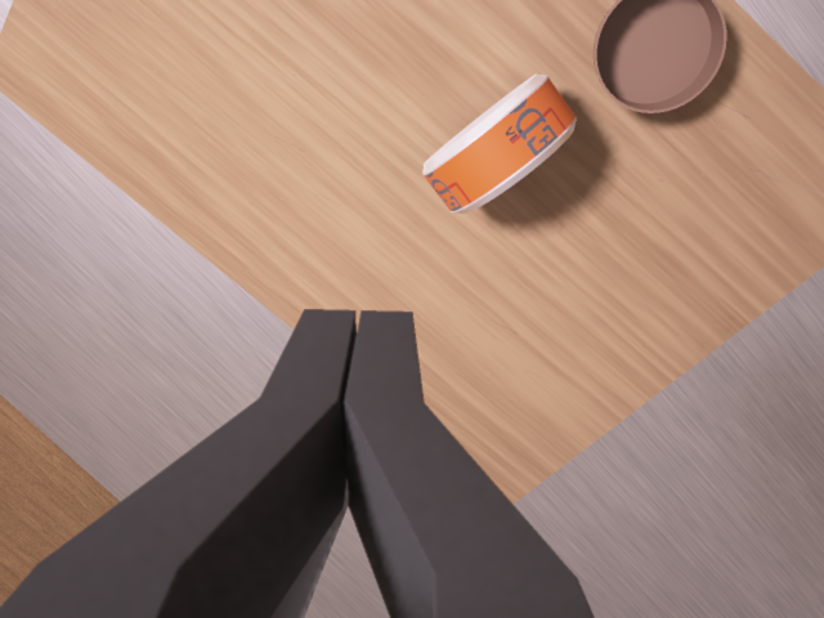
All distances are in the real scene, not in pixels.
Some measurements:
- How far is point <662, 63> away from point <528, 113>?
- 0.102 metres
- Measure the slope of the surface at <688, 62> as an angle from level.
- 0 deg
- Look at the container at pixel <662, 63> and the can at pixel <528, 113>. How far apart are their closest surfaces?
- 0.020 metres
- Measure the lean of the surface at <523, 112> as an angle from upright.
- 53 deg
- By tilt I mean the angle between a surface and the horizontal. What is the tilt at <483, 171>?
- 8 deg
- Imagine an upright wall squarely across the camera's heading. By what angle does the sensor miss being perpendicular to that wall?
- 27 deg
